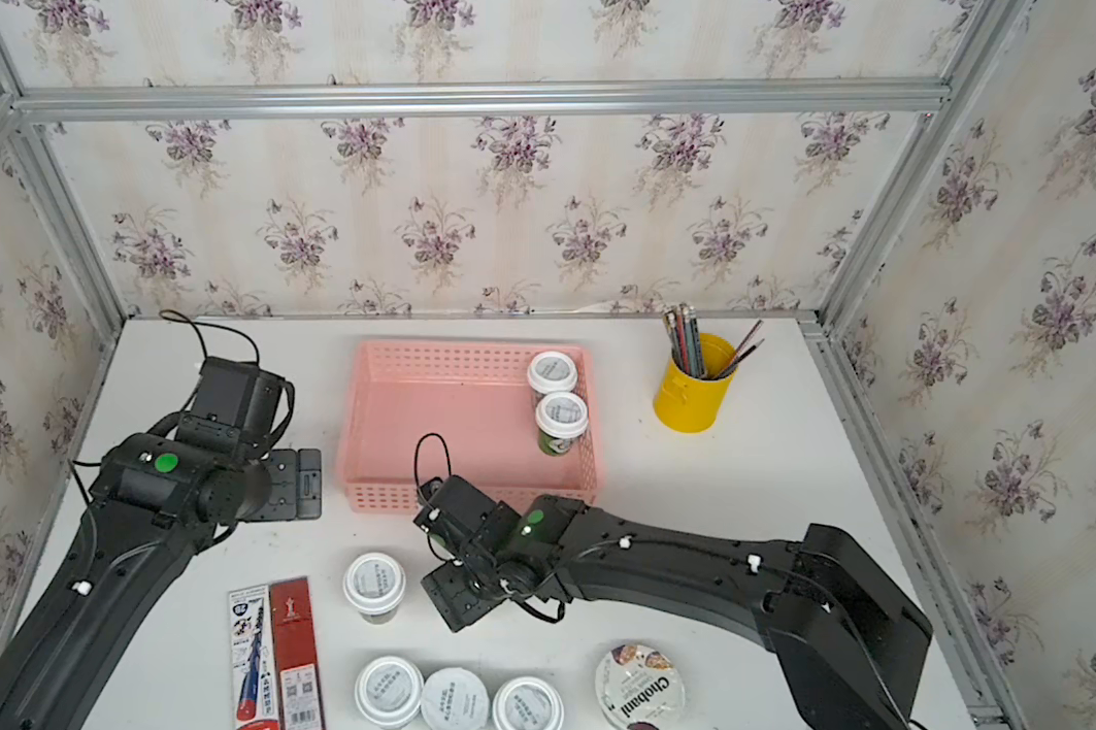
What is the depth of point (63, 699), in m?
0.425
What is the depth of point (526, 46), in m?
0.950
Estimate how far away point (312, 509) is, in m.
0.703
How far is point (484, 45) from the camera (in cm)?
94.4
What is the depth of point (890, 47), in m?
0.950
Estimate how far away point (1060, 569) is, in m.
0.838
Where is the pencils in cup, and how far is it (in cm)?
(686, 335), 101.0 cm
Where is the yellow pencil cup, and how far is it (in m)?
(682, 402), 1.030 m
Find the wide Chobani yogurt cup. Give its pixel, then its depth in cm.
(640, 689), 80.8 cm
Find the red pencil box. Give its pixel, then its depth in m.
(300, 686), 0.843 m
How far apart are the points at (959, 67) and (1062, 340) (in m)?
0.365
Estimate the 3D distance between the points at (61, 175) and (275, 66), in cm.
34.9
